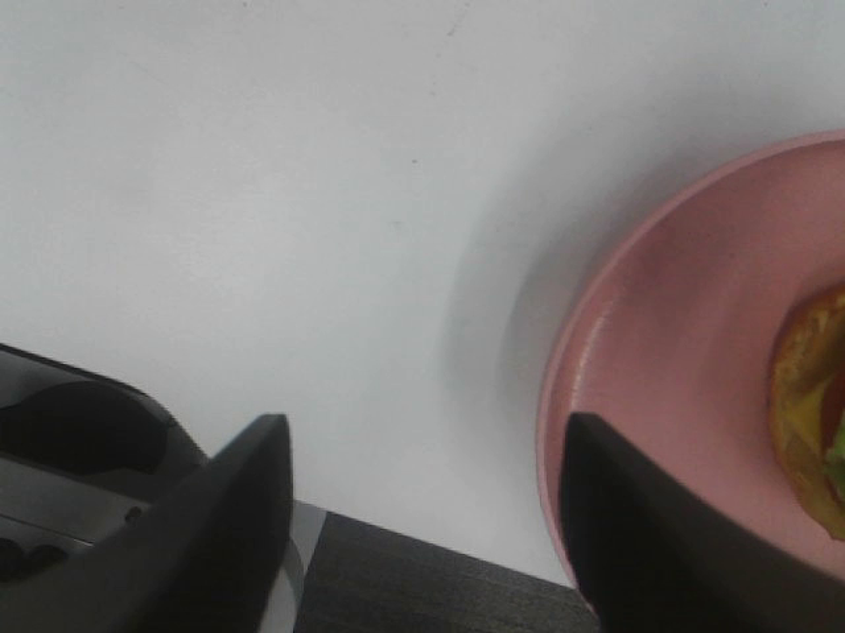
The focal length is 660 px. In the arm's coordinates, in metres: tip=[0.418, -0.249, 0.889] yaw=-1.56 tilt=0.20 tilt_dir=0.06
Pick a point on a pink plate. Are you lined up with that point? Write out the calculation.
Pink plate: at (660, 331)
Where the gripper would land: (418, 314)
Gap right in the image: about 0.093 m
Gap up in the image: about -0.005 m
Image right, in the arm's axes = (cos(yaw), sin(yaw)) = (cos(-1.56), sin(-1.56)) = (0.011, -1.000)
Image up, in the arm's axes = (-sin(yaw), cos(yaw)) = (1.000, 0.011)
Move = gap right * image right + gap up * image up = 0.093 * (0.011, -1.000) + (-0.005) * (1.000, 0.011) = (-0.004, -0.093) m
New position = tip + move = (0.418, -0.249) + (-0.004, -0.093) = (0.414, -0.342) m
Length of the move = sqrt((-0.004)^2 + (-0.093)^2) = 0.093 m
Lined up (within 0.02 m)? 0.093 >= 0.02, so no
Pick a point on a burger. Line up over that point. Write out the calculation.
Burger: at (808, 410)
Where the gripper would land: (418, 314)
Gap right in the image: about 0.146 m
Gap up in the image: about -0.033 m
Image right, in the arm's axes = (cos(yaw), sin(yaw)) = (cos(-1.56), sin(-1.56)) = (0.011, -1.000)
Image up, in the arm's axes = (-sin(yaw), cos(yaw)) = (1.000, 0.011)
Move = gap right * image right + gap up * image up = 0.146 * (0.011, -1.000) + (-0.033) * (1.000, 0.011) = (-0.031, -0.146) m
New position = tip + move = (0.418, -0.249) + (-0.031, -0.146) = (0.387, -0.395) m
Length of the move = sqrt((-0.031)^2 + (-0.146)^2) = 0.149 m
Already lined up (within 0.02 m)? 0.149 >= 0.02, so no
